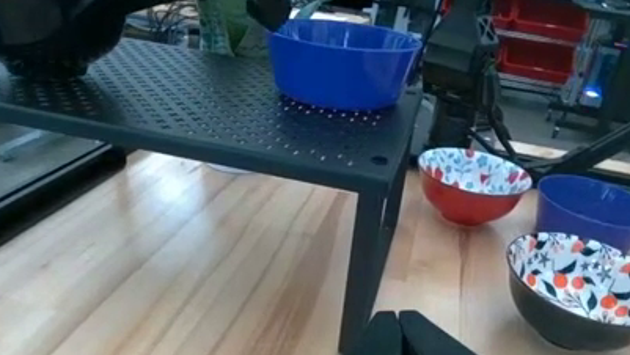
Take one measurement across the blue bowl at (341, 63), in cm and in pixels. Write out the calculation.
Actual span ≈ 10.0 cm
Edges: (270, 57), (407, 74)
Span in the image = √((407 - 270)² + (74 - 57)²) = 138 px
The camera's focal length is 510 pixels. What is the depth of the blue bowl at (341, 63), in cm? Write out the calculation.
Depth = focal length × actual span / span in the image = 510 × 10.0 / 138 = 37.0 cm
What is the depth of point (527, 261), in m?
0.416
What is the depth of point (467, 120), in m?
0.634
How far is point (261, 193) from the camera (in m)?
0.543
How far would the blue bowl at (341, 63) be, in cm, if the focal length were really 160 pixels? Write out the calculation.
Depth = focal length × actual span / span in the image = 160 × 10.0 / 138 = 11.6 cm
